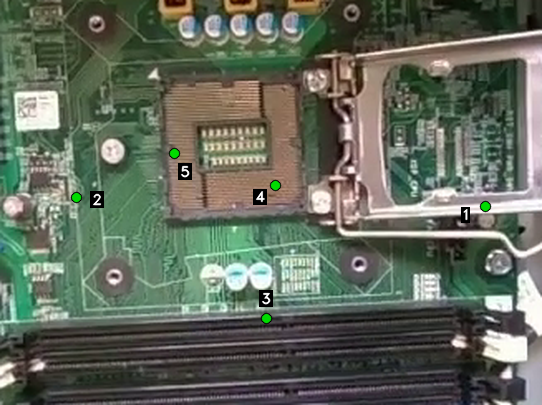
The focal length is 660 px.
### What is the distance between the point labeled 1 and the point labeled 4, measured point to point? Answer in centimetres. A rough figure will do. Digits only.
6

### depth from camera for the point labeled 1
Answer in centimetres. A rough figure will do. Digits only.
18

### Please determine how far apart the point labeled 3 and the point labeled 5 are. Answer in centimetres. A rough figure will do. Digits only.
6

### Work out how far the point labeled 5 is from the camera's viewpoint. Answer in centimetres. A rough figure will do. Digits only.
20

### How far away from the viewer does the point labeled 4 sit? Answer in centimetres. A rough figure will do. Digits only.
20

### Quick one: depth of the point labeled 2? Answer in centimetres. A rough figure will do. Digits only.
20

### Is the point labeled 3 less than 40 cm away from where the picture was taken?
Yes.

